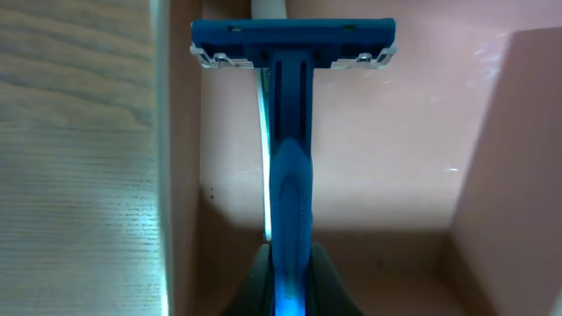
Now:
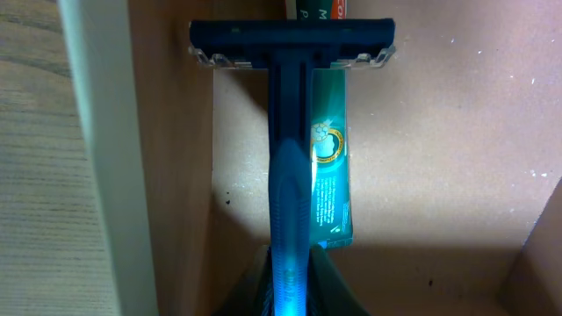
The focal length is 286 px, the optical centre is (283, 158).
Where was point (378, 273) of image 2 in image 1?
[337, 256]
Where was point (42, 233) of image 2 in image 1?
[58, 228]
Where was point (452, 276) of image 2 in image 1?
[397, 256]
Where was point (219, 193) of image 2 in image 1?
[205, 188]
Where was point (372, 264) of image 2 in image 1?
[332, 248]
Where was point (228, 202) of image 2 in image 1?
[212, 197]
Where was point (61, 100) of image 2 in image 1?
[85, 118]
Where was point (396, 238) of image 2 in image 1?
[348, 224]
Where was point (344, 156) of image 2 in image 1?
hidden
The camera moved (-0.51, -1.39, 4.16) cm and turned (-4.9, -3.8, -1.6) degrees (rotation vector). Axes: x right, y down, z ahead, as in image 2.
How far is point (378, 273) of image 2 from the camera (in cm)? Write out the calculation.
In image 1: (337, 256)
Lens distortion: small
Corrected for the turn = (337, 256) rotated by (4.9, 3.8, 1.6) degrees = (353, 232)
Parallax in y = 232 − 273 = -41 px
Pixels from centre = 232 − 158 = 74 px
Depth = (focal length × move down − pixels from centre × move ahead) / parallax = (286 × (-1.39) − 74 × 4.16) / (-41) = (-397.54 − 307.84) / (-41) = -705.38 / (-41) = 17.2 cm
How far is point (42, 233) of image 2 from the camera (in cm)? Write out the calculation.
In image 1: (58, 228)
Lens distortion: small
Corrected for the turn = (58, 228) rotated by (4.9, 3.8, 1.6) degrees = (89, 194)
Parallax in x = 89 − 42 = 47 px
Pixels from centre = 89 − 283 = -194 px
Depth = (focal length × move right − pixels from centre × move ahead) / parallax = (286 × (-0.51) − (-194) × 4.16) / 47 = (-145.86 − (-807.04)) / 47 = 661.18 / 47 = 14.1 cm
